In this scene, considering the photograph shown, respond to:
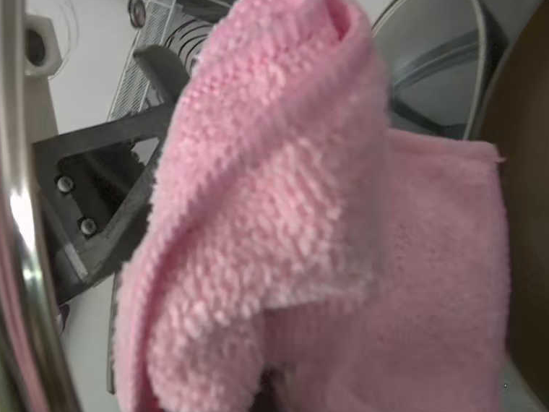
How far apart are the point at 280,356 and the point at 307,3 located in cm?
6.0

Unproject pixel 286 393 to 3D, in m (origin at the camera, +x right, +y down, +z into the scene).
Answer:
(0.001, 0.030, 0.092)

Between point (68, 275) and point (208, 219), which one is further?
point (68, 275)

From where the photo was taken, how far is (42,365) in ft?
0.30

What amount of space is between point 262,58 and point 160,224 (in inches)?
1.32

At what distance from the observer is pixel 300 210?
3.32 inches

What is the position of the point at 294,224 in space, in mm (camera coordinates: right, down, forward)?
(3, 2, 84)

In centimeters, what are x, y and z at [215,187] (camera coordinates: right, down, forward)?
(-1.0, -0.3, 8.3)

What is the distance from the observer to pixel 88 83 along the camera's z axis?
2.680 feet

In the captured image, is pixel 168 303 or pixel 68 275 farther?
pixel 68 275

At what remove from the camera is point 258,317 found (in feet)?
0.28

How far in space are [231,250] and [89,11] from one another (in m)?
0.88

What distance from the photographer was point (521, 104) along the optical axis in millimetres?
380

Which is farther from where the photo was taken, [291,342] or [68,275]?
[68,275]

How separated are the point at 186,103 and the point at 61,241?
14.7cm

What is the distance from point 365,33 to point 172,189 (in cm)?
4.6

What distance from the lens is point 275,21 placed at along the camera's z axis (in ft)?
0.29

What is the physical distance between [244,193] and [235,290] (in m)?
0.01

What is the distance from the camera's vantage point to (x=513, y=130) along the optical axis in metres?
0.38

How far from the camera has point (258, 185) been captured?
84mm

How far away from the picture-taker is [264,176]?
0.277ft
